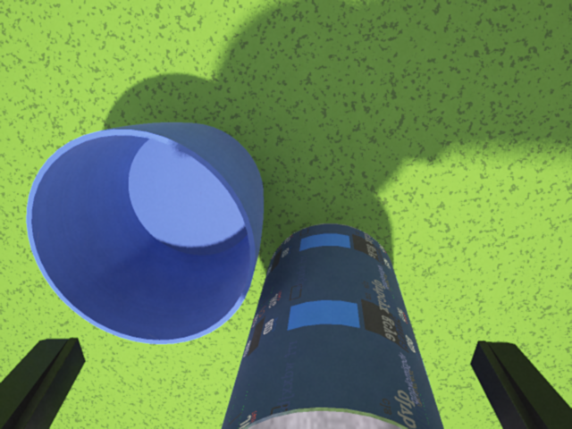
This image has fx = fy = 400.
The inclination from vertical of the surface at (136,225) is 10°.
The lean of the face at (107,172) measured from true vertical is 8°.
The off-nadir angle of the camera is 22°.
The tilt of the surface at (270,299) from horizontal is 90°.
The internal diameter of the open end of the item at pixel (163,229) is 8.0 cm.
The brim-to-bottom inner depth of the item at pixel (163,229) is 6.1 cm.
